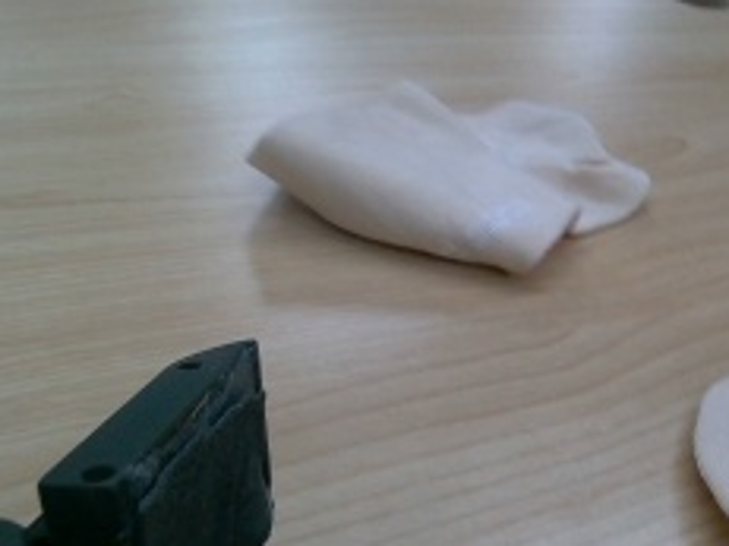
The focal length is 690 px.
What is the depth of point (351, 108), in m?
0.220
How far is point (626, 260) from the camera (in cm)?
23.0
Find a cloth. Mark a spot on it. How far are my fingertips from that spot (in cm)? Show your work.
Where the fingertips would meet: at (525, 418), depth ≈ 11.4 cm
Cloth: at (459, 187), depth ≈ 21.2 cm
Ahead = object depth − fingertip depth = 21.2 − 11.4 = 9.8 cm
Right of the fingertips ≈ -1.2 cm
Down from the fingertips ≈ -6.5 cm
Total distance = √(ahead² + right² + down²) = √(9.8² + (-1.2)² + (-6.5)²) = 11.8 cm
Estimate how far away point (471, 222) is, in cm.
20.2
